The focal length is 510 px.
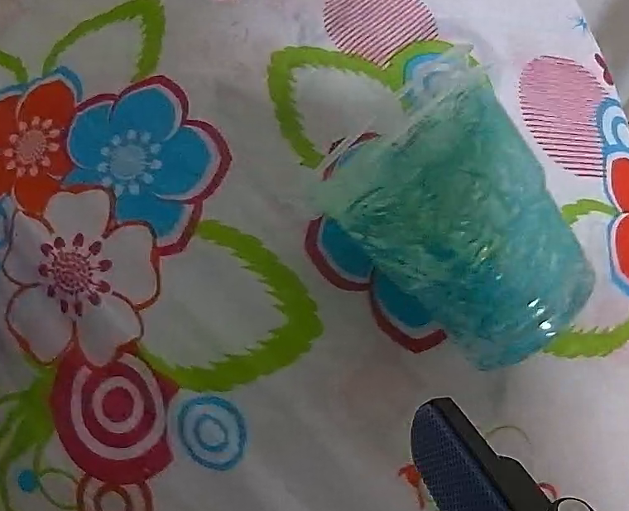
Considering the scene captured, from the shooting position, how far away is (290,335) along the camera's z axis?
18.0 cm

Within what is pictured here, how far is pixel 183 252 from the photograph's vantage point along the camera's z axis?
186mm

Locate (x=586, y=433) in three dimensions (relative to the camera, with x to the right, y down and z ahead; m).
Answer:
(0.113, 0.068, 0.175)

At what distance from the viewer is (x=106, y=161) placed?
195 millimetres

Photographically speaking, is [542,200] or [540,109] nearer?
[542,200]

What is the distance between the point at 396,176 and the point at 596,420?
0.14 m

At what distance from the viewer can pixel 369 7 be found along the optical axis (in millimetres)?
222

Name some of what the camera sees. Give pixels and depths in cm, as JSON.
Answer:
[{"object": "teal cup", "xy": [460, 229], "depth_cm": 13.3}]

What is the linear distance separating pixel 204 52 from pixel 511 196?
14.8 centimetres

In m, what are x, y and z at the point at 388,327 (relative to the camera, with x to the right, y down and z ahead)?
(0.027, 0.026, 0.182)

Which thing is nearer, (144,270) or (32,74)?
(144,270)

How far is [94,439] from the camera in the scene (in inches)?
6.51

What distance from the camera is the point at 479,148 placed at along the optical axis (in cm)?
13.1

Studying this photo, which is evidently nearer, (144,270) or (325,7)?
(144,270)

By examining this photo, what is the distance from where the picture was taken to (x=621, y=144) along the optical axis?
211mm

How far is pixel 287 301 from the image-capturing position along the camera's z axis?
0.18m

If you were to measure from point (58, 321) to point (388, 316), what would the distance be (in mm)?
125

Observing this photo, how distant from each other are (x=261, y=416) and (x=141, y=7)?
0.20 m
